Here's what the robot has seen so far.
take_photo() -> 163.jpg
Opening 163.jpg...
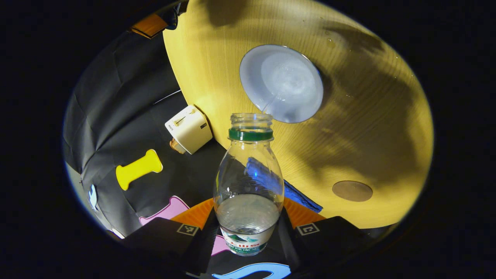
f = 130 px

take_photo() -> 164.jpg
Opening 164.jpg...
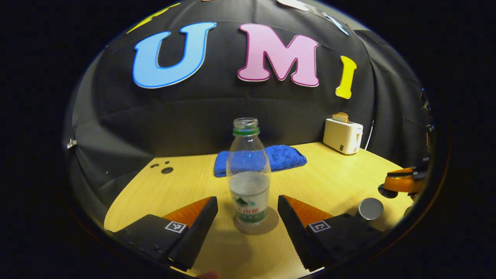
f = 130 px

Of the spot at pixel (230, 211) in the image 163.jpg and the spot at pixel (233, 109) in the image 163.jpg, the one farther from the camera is the spot at pixel (233, 109) in the image 163.jpg.
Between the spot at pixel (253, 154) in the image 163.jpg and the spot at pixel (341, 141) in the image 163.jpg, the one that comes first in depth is the spot at pixel (253, 154) in the image 163.jpg.
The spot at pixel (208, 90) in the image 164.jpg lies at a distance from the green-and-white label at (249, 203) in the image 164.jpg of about 0.383 m.
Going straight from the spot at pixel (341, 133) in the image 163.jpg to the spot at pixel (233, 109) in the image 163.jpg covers 0.242 m.
